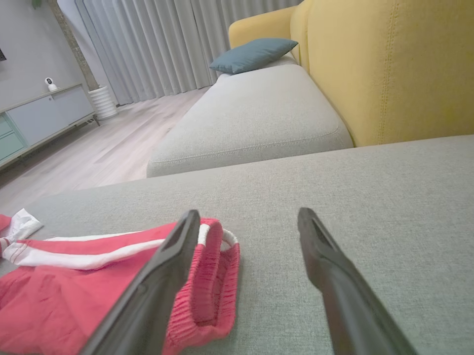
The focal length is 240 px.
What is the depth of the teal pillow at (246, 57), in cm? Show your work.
Actual size ≈ 52.7 cm
Edges: (216, 70), (291, 40)
Size in pixels = √((291 − 216)² + (70 − 40)²) = 81 px
Depth = focal length × actual size / size in pixels = 240 × 52.7 / 81 = 156.1 cm
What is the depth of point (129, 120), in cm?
281.4
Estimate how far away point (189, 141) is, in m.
0.665
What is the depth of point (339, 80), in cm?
68.4
